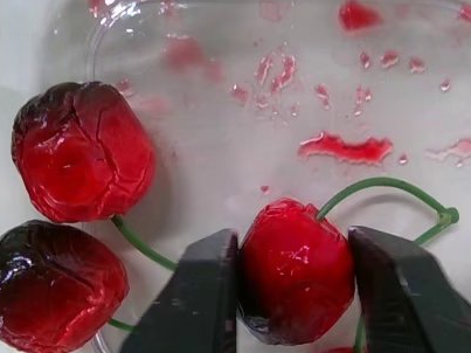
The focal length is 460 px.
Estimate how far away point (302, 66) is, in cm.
11.4
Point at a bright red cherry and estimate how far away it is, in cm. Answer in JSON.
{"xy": [82, 150], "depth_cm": 9.8}
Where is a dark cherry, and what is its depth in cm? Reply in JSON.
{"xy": [49, 289], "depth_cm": 10.2}
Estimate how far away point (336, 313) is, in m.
0.093
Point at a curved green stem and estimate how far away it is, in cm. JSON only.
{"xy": [401, 187], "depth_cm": 11.6}
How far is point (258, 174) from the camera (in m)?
0.118
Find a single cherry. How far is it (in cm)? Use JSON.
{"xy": [296, 282], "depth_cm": 8.9}
